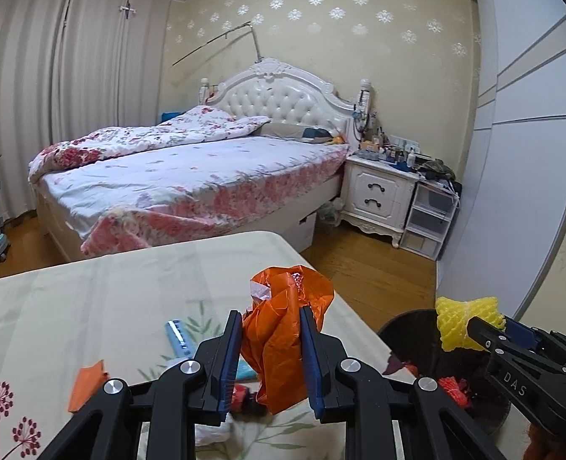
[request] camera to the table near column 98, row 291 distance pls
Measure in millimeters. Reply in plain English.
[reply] From the lens, the table near column 98, row 291 is about 268 mm away.
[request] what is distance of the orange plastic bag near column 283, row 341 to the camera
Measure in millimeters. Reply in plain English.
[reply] In this image, the depth of the orange plastic bag near column 283, row 341 is roughly 102 mm.
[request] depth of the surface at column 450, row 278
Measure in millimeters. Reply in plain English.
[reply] The camera is separated from the surface at column 450, row 278 by 1121 mm.
